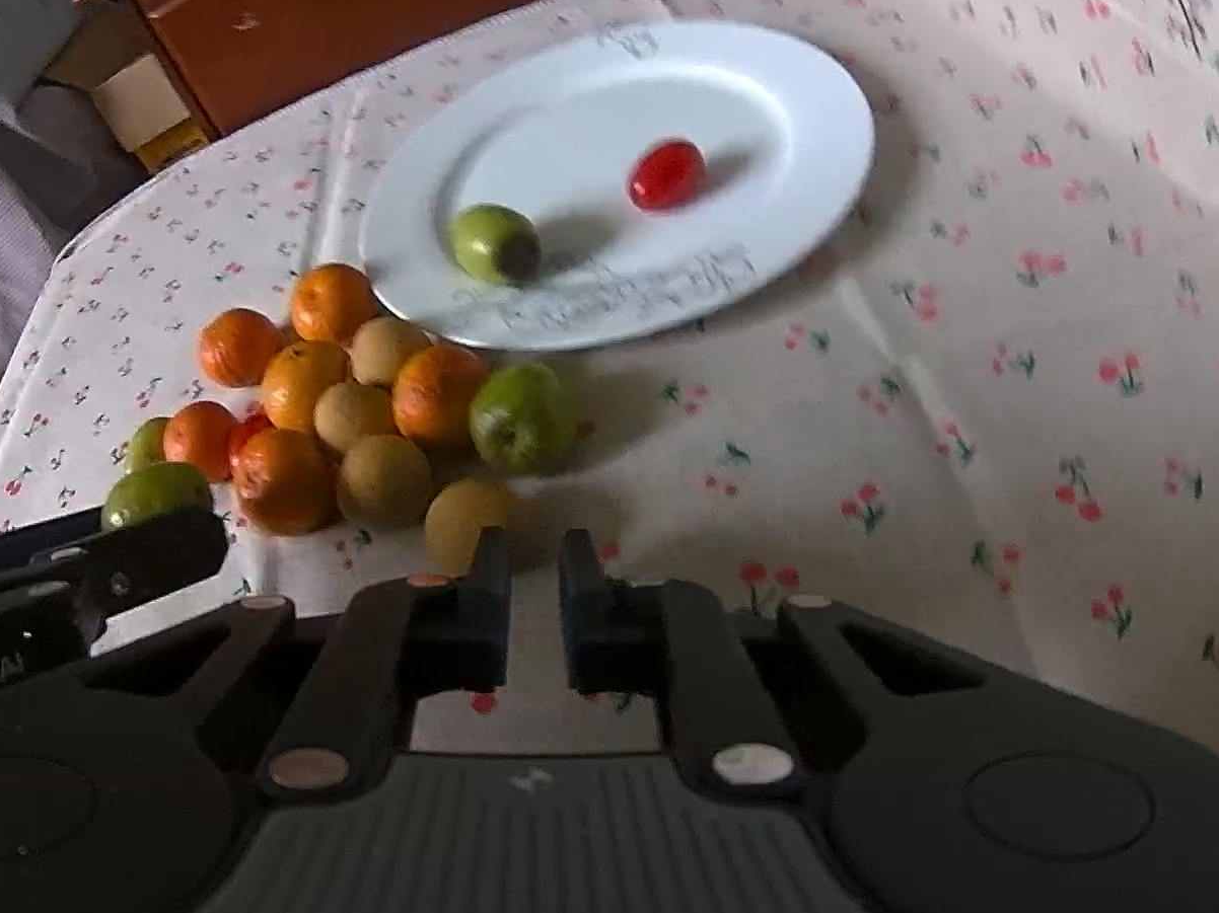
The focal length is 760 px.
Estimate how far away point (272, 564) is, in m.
0.218
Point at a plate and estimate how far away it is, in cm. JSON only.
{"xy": [548, 138], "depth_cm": 31.6}
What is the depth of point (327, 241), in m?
0.333
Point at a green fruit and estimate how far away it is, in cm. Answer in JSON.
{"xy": [497, 243], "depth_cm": 24.2}
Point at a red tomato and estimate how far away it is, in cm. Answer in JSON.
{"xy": [666, 174], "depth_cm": 25.0}
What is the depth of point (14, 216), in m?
0.525
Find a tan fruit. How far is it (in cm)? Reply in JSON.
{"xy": [384, 481], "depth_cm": 19.8}
